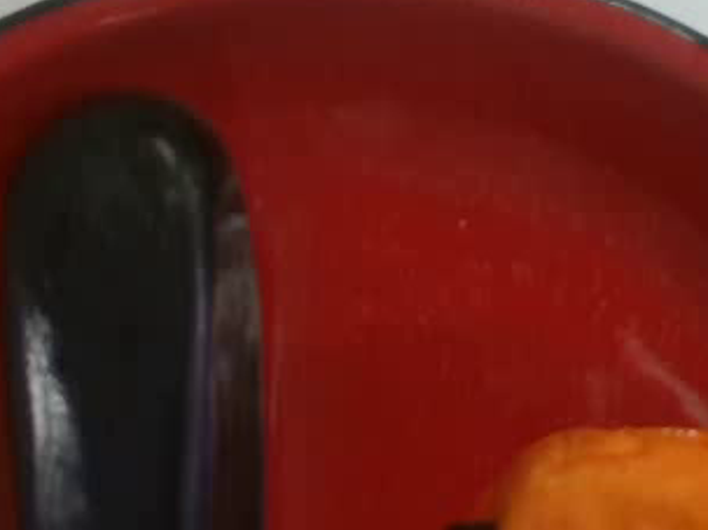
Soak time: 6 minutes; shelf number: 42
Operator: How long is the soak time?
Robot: The soak time is 6 minutes.
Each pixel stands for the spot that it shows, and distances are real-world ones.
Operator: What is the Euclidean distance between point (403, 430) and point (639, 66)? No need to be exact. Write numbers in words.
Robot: Eight centimetres.
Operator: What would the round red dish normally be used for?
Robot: Holding or serving food
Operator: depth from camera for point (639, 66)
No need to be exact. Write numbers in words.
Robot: Twenty-four centimetres.
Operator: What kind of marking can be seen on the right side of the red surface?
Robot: There is a pale, slanting streak on the red surface.
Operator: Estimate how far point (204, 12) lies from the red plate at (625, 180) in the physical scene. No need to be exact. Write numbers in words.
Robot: Eight centimetres.
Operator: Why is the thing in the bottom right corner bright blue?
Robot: It isn't blue; it's orange.
